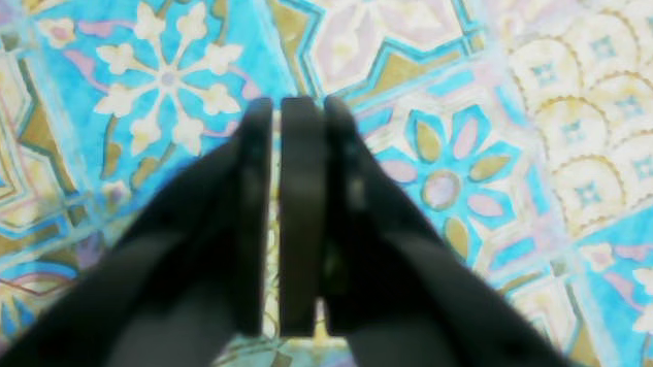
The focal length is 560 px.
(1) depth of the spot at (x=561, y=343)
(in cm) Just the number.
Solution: 25.2
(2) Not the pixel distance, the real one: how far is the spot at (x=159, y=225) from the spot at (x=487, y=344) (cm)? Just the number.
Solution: 4.8
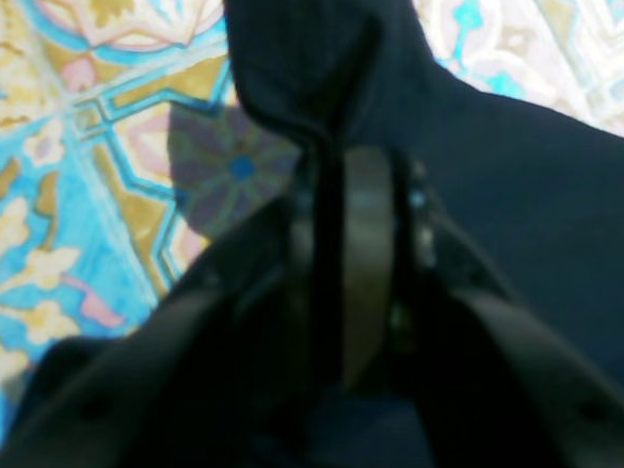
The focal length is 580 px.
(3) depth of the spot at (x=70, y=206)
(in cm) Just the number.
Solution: 19.1
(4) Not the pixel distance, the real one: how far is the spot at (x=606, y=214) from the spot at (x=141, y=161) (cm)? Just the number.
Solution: 15.6
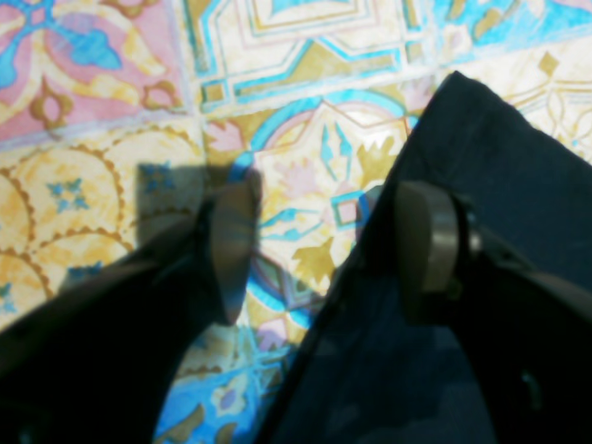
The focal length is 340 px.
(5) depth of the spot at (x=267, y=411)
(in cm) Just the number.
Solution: 12.1
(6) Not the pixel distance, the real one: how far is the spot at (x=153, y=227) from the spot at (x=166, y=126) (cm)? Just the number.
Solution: 3.4
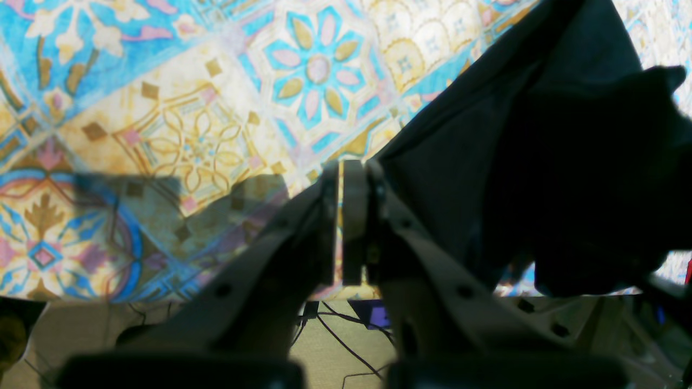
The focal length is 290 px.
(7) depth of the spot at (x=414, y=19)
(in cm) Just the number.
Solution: 21.0
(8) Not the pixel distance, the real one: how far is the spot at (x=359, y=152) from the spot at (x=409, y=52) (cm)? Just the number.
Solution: 8.1
